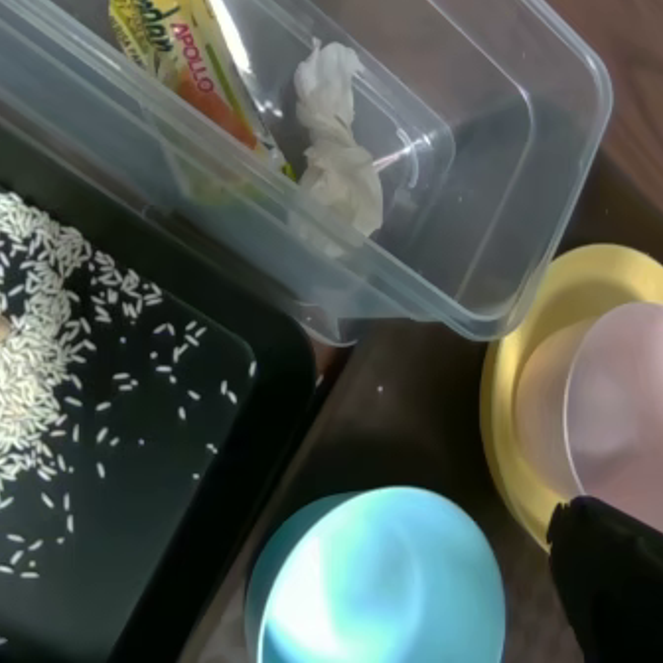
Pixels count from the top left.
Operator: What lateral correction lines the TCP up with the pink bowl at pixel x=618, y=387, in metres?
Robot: right 0.196 metres
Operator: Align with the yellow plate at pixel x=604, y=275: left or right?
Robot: right
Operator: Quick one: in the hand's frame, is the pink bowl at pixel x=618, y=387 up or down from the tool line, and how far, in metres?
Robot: down 0.117 metres
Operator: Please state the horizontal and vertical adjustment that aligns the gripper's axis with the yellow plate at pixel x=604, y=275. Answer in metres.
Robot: right 0.203 metres, then down 0.073 metres
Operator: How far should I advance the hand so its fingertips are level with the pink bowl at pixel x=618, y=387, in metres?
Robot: roughly 0.221 metres
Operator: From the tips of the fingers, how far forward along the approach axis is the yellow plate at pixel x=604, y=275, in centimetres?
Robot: roughly 27.2 centimetres
